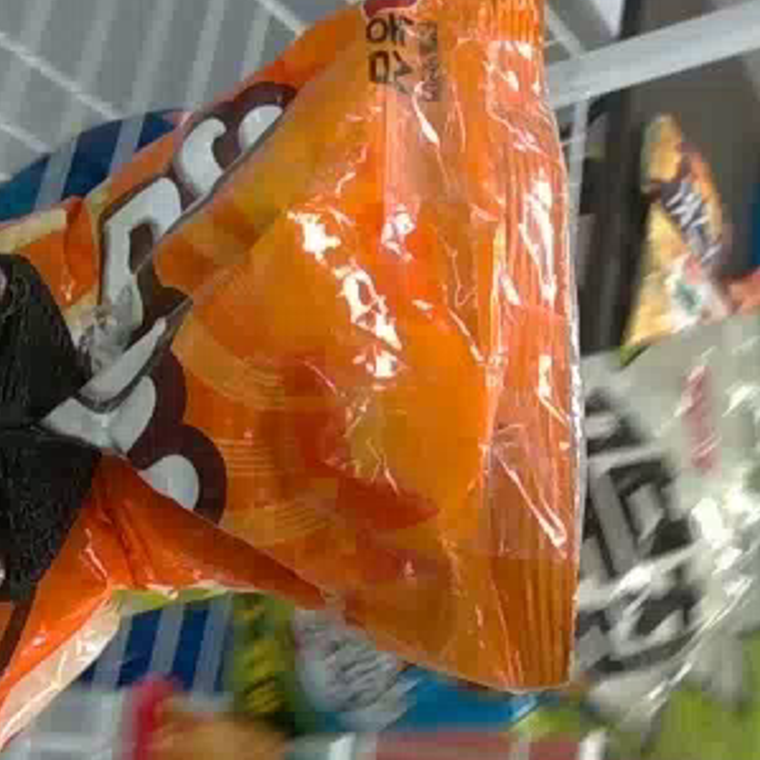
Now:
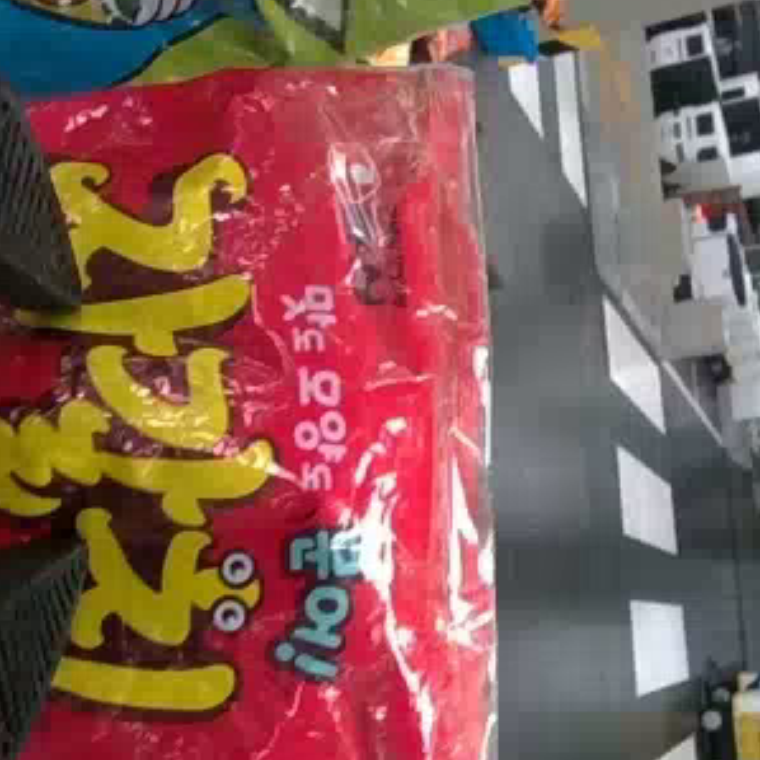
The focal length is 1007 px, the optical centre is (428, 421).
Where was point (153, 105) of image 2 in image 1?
out of view
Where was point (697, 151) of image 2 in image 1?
out of view
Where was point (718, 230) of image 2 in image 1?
out of view
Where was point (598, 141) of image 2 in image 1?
out of view
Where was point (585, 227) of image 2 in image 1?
out of view
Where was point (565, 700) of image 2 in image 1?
out of view
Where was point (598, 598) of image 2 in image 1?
out of view
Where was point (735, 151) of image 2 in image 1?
out of view
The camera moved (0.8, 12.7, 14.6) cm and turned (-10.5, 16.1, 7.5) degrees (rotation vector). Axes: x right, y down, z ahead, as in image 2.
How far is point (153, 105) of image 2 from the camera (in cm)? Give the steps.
Same point in image 1: out of view, so can't triangulate
Depth: about 18.1 cm
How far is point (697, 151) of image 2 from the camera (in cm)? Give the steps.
Same point in image 1: out of view, so can't triangulate
Depth: about 727.0 cm
